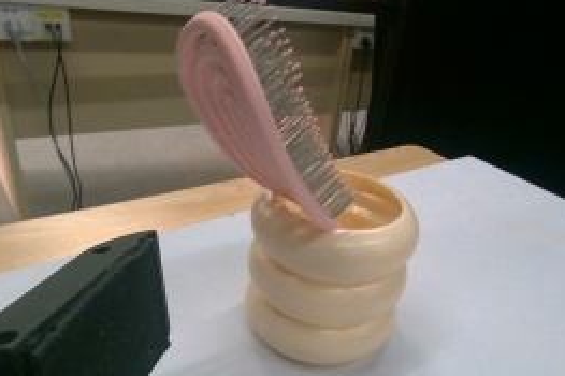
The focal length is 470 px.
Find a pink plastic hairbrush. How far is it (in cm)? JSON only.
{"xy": [239, 74], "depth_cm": 17.4}
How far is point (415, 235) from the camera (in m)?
0.280
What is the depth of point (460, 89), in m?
1.439
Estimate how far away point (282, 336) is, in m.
0.287
